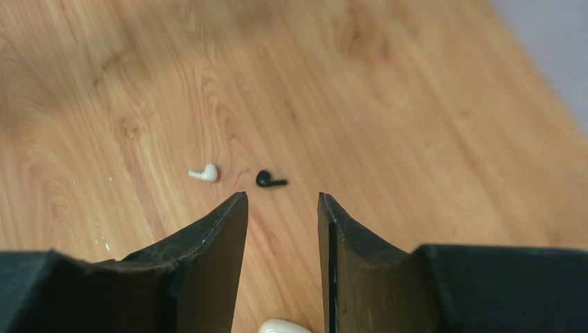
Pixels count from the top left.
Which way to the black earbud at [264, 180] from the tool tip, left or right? left
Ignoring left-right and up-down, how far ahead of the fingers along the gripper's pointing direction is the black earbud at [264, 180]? 9.9 centimetres
